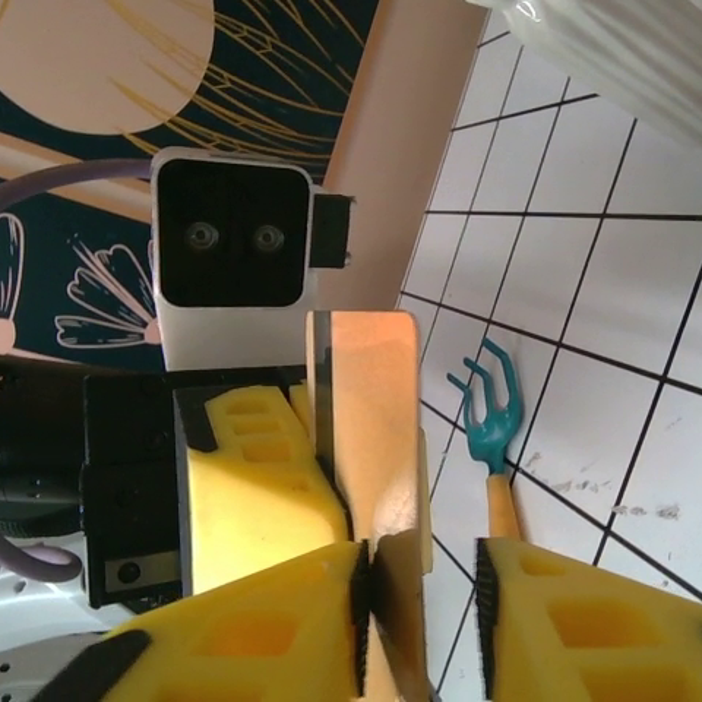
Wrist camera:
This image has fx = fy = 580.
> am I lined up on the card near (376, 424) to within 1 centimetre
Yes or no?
no
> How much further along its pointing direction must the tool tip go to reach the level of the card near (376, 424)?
0.007 metres
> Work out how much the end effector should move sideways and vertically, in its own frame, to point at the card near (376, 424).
0.008 metres left, then 0.023 metres up
